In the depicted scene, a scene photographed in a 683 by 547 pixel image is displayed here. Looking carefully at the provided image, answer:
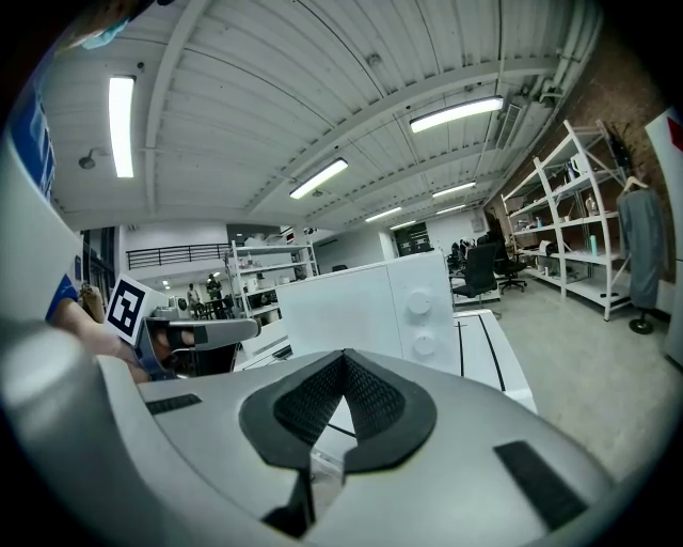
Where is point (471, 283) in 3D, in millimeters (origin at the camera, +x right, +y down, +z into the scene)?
(1651, 160, 1774)

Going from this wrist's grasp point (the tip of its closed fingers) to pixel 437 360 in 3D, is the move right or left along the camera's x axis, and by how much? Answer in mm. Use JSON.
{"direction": "right", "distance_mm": 168}

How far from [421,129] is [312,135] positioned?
55.57 inches

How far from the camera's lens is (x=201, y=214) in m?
2.532

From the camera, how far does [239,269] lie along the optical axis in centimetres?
258.2

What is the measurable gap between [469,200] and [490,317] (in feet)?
16.773

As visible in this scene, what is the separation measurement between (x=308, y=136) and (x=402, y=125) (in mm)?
1375

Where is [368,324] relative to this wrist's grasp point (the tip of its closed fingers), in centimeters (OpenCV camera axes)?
(6.1, 6.3, 23.4)

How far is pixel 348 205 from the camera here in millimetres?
4285

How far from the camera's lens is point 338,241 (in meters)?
4.936

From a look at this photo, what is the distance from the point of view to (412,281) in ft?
0.832

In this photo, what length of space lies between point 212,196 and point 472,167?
5790 millimetres

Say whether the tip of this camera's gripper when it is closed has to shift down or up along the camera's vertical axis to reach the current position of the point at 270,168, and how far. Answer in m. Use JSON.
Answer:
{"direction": "up", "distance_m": 1.735}

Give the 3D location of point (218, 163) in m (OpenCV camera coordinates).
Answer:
(-1.814, -1.550, 1.716)

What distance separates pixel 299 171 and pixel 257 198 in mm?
1237

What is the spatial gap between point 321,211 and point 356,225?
3.651 feet

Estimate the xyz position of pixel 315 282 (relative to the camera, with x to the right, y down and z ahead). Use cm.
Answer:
(-7.3, 2.9, 40.7)

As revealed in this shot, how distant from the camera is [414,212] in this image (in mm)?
4535

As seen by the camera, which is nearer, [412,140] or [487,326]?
[487,326]

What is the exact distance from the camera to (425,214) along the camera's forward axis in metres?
4.390

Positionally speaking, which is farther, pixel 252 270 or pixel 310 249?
pixel 310 249

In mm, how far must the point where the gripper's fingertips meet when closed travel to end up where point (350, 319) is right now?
265

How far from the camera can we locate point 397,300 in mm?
274

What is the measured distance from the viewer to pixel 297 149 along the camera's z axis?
1.979 metres

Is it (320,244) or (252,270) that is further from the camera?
(320,244)

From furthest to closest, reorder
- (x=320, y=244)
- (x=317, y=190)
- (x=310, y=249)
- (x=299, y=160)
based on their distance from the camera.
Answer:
(x=320, y=244) > (x=310, y=249) > (x=317, y=190) > (x=299, y=160)

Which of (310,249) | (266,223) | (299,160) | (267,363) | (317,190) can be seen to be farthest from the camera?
(310,249)
